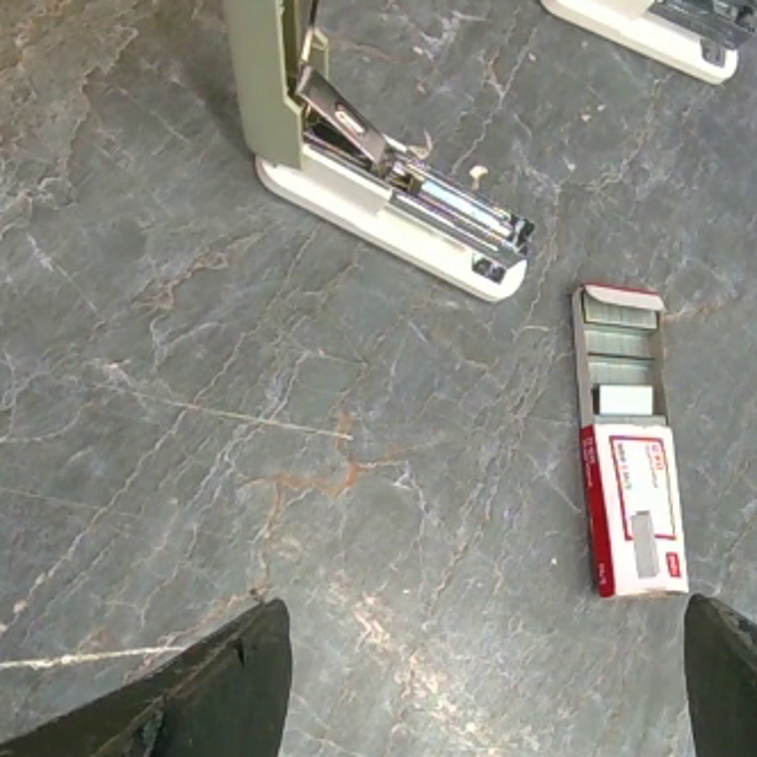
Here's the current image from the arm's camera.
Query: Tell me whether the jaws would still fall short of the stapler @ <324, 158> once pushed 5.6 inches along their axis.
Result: yes
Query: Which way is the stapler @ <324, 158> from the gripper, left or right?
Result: left
